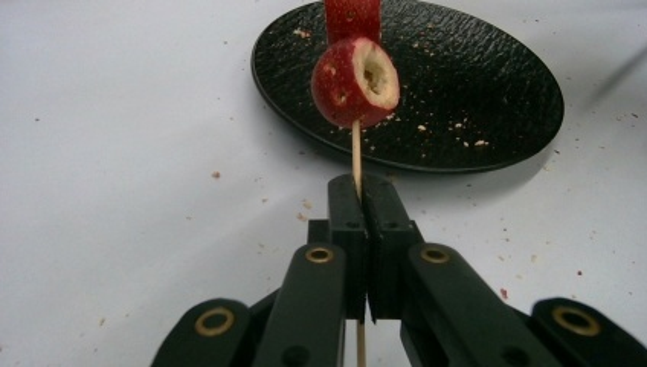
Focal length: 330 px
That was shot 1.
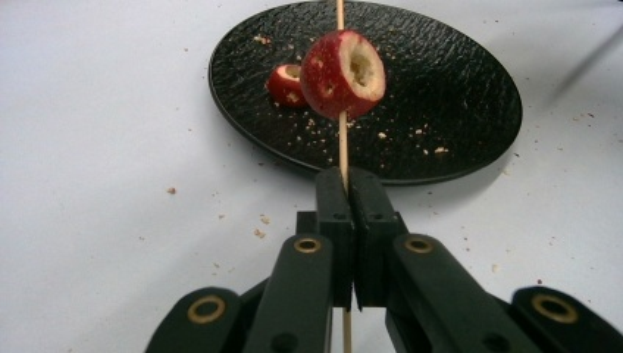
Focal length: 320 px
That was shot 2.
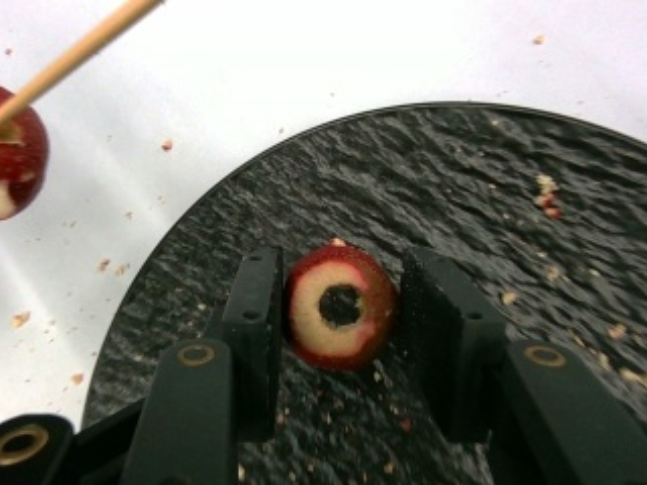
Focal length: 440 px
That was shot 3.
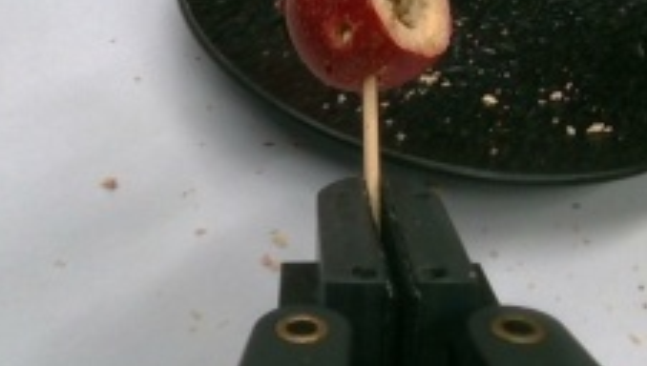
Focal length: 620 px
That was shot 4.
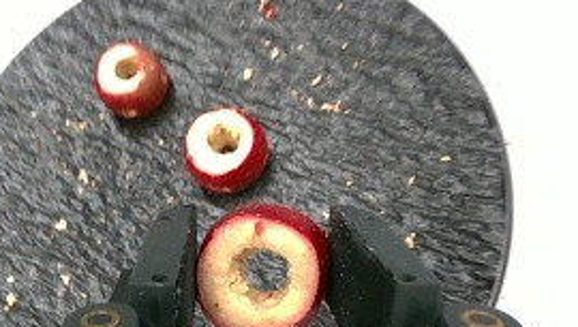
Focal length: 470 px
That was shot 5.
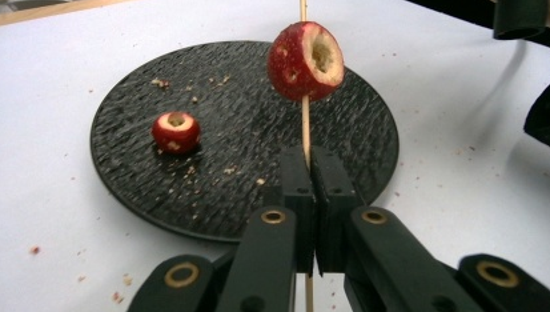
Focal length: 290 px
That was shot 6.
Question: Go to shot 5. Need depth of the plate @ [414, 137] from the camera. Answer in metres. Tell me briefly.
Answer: I'd say 0.171 metres.

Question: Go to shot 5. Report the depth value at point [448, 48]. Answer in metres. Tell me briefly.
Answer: Looks like 0.176 metres.

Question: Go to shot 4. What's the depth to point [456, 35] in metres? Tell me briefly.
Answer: I'd estimate 0.234 metres.

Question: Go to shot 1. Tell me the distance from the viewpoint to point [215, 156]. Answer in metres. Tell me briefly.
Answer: Looks like 0.190 metres.

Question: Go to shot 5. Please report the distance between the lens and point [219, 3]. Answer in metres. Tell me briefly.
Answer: About 0.201 metres.

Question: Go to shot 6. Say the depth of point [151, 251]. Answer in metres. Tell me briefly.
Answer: Its depth is about 0.155 metres.

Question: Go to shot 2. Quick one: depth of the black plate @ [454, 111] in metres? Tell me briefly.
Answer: About 0.213 metres from the camera.

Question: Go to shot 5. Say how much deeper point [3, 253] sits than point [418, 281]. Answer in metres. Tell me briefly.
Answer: 0.095 metres, approximately.

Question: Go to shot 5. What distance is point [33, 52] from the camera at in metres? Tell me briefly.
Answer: Roughly 0.196 metres from the viewpoint.

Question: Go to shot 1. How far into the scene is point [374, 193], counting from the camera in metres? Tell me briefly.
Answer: Maybe 0.093 metres.

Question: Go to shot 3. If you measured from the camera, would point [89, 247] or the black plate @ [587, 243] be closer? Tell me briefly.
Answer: That's the black plate @ [587, 243].

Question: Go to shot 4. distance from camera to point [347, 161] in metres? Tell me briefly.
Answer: Roughly 0.198 metres from the viewpoint.

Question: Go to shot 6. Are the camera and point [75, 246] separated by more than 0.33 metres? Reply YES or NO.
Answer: NO

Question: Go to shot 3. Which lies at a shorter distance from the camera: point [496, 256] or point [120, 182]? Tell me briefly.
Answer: Should be point [496, 256].

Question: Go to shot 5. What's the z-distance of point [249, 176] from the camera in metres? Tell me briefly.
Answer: 0.165 metres or so.

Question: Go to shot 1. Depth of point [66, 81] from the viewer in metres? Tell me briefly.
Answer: The depth is 0.225 metres.

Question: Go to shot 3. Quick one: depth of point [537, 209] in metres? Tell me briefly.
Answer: Roughly 0.129 metres from the viewpoint.

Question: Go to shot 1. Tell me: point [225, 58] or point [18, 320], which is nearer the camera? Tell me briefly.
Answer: Point [18, 320] is in front.

